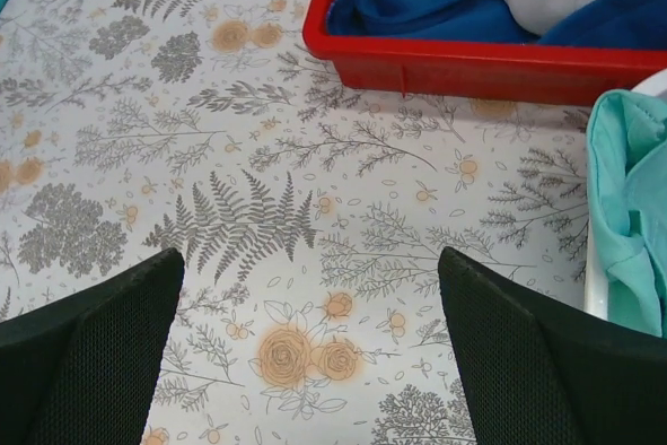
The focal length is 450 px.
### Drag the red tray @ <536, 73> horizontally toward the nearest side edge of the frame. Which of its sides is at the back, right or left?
Left

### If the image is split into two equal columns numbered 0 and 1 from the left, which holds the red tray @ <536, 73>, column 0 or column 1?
Column 1

